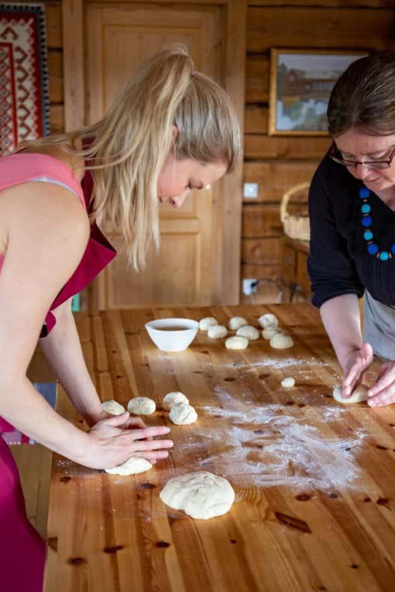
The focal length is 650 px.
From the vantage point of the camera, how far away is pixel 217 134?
1130 millimetres

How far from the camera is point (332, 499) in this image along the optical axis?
1072mm

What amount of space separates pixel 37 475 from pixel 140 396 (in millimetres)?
1411

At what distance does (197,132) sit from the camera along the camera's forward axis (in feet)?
3.64

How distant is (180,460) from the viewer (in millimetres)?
1211

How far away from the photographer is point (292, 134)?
4439 mm

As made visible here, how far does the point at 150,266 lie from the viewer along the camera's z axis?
14.8 ft

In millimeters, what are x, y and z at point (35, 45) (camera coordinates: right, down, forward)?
(-1020, -1572, 4059)

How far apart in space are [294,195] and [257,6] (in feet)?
4.11

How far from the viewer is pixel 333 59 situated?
171 inches

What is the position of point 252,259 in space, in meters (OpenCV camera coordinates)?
(0.39, -0.26, 4.62)

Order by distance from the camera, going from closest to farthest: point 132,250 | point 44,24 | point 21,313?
point 21,313 < point 132,250 < point 44,24

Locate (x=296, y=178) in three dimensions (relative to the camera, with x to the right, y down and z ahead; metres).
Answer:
(0.70, -0.83, 4.54)

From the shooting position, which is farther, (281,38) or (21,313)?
(281,38)

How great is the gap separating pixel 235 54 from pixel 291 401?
10.8 feet

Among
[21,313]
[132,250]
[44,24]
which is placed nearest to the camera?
[21,313]

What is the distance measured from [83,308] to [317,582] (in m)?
3.74

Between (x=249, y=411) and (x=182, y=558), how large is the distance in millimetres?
526

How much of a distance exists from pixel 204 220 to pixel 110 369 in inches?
118

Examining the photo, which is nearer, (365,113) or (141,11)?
(365,113)

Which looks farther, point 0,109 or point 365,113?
point 0,109

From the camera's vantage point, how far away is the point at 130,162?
108cm

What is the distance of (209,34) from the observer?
4270 mm
